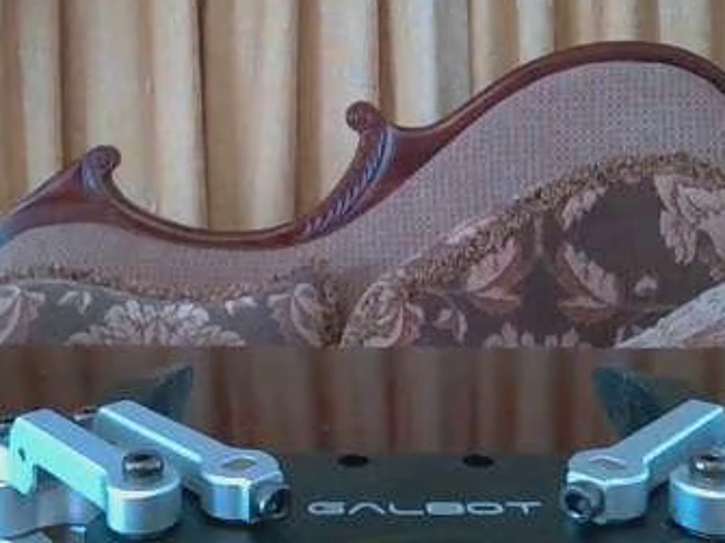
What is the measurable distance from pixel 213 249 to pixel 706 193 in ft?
3.104

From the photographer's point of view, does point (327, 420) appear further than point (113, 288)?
No

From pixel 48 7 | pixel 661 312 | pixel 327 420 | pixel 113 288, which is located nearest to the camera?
pixel 327 420

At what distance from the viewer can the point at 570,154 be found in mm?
1604

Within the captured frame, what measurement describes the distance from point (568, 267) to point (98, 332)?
2.710 feet

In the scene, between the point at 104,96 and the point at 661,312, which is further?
the point at 104,96

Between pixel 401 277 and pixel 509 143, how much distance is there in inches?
14.73

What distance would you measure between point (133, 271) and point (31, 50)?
95.9 centimetres

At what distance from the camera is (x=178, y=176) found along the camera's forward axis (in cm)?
226.0

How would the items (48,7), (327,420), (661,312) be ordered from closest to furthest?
1. (327,420)
2. (661,312)
3. (48,7)

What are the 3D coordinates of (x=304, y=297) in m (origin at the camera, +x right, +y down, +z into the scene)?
(-0.108, 0.045, 1.574)

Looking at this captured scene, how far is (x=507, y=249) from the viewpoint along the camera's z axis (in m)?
1.459

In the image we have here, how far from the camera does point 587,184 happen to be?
1.440 metres

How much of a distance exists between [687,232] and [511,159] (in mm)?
373

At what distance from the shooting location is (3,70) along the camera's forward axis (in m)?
2.284

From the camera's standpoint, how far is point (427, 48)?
2.127 metres

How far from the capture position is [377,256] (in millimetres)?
1681

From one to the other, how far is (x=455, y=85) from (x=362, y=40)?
0.270m

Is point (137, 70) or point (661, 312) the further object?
point (137, 70)

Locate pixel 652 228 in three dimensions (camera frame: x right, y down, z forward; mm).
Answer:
(481, -74, 1410)

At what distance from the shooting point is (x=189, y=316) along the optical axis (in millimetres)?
1559

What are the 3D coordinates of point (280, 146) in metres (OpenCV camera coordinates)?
(-0.220, -0.339, 2.252)

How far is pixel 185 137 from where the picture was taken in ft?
7.338
